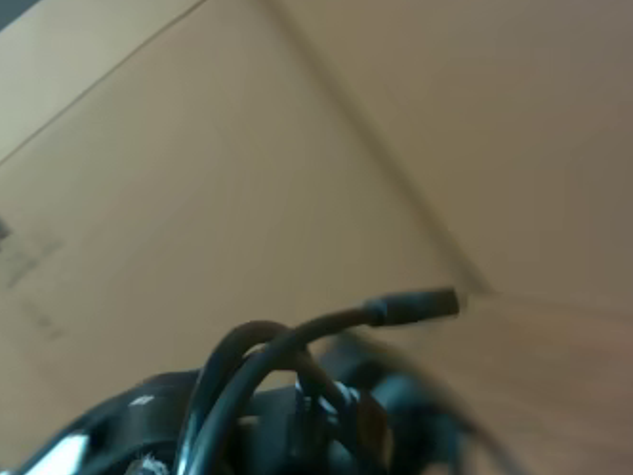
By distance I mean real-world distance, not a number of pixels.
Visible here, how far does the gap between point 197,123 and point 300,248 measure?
0.265m

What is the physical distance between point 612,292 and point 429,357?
12.39 inches

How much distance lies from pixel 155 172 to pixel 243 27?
0.270 m

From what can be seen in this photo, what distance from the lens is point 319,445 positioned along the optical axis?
268 millimetres

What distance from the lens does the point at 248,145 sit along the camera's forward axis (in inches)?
39.36

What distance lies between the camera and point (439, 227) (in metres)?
1.040

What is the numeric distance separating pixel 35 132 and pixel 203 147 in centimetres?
25.7

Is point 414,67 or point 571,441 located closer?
point 571,441

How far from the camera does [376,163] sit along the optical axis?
1.084 meters

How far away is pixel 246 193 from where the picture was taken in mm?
1000

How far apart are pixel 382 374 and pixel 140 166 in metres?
0.736

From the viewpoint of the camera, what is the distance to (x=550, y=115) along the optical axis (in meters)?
0.692

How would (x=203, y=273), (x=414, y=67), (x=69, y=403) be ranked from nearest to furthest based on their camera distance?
(x=414, y=67) → (x=69, y=403) → (x=203, y=273)

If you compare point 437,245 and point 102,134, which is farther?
point 437,245

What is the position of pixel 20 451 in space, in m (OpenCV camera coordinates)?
(-0.440, 0.320, 0.848)

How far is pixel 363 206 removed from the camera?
3.548 feet

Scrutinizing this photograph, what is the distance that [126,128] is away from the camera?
0.921 meters

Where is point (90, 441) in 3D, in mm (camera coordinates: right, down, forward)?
(-112, 102, 290)

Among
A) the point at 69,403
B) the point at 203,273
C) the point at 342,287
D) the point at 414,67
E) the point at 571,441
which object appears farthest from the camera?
the point at 342,287

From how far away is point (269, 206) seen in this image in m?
1.017

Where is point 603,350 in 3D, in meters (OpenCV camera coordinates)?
(0.345, 0.139, 0.829)

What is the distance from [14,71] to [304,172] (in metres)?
0.477

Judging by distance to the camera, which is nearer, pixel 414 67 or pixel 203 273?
pixel 414 67
